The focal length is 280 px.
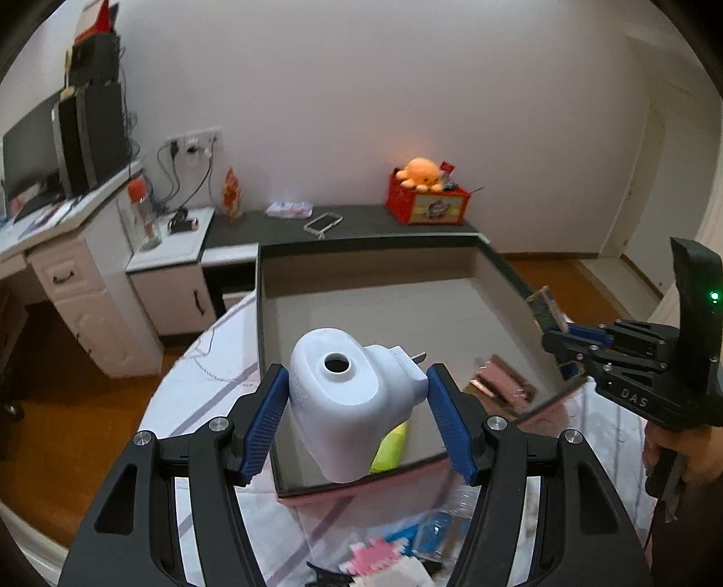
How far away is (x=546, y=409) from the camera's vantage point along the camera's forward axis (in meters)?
0.168

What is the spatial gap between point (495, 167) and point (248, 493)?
1.670 meters

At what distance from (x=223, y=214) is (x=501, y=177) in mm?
1481

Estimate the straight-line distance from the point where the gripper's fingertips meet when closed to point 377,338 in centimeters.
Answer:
14.0

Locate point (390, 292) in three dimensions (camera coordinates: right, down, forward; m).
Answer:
(0.041, -0.004, 0.321)

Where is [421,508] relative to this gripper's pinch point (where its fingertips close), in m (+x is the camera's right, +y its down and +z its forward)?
(0.048, 0.117, 0.022)

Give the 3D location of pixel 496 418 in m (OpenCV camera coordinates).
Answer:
(0.046, 0.039, 0.075)

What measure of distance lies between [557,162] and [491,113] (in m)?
0.725

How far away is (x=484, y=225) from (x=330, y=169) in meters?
1.015

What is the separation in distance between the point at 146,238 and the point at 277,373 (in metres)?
1.024

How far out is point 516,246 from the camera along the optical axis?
1.763m

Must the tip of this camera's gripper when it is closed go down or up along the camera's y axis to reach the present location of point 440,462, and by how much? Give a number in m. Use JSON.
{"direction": "down", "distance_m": 0.066}

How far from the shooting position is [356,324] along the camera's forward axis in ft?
0.918

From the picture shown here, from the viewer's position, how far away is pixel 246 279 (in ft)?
3.041

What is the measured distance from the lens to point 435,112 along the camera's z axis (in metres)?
1.025

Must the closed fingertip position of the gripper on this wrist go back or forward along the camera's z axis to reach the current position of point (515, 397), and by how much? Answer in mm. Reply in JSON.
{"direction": "forward", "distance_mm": 51}

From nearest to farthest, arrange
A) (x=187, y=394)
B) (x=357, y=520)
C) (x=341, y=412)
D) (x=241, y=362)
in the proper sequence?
(x=341, y=412)
(x=357, y=520)
(x=187, y=394)
(x=241, y=362)

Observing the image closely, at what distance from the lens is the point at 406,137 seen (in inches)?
42.73

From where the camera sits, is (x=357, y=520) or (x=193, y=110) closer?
(x=357, y=520)

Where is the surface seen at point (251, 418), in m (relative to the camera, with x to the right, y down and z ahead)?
(-0.033, 0.038, 0.078)

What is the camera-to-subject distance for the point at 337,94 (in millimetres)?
890

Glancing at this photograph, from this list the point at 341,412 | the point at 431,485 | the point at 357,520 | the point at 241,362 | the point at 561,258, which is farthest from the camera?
the point at 561,258

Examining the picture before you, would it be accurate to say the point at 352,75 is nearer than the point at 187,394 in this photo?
No

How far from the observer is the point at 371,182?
1.203 metres

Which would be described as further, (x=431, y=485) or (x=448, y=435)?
(x=431, y=485)

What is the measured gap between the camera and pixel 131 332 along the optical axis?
2.415ft

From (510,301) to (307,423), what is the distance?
293mm
